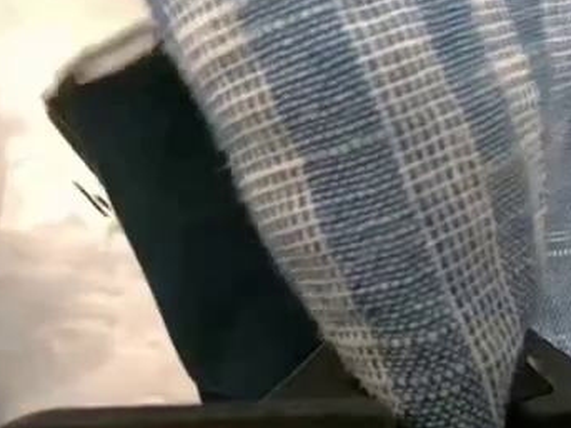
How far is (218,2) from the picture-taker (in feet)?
0.223

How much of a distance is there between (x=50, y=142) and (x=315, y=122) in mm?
183

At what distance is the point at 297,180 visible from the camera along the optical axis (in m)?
0.068

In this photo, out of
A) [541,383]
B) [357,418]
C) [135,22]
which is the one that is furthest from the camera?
[135,22]

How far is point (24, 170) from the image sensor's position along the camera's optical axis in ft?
0.739

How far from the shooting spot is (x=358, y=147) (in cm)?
6.7

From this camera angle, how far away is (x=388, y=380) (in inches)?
2.41

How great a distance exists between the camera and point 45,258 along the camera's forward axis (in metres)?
0.227

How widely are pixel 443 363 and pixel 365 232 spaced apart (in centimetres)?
1.9

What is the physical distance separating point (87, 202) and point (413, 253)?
0.183m

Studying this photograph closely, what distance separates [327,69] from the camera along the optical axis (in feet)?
0.219

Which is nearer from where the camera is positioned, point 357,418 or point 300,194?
point 357,418

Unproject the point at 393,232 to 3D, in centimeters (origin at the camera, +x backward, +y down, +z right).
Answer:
(-6.7, 0.2, 1.4)

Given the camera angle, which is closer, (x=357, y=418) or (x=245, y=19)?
(x=357, y=418)

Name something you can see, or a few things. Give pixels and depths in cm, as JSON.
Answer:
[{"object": "striped cloth", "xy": [456, 387], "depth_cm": 6.3}]

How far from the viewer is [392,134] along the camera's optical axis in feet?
0.219

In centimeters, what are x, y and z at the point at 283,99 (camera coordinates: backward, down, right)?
(-6.8, -1.4, 0.0)
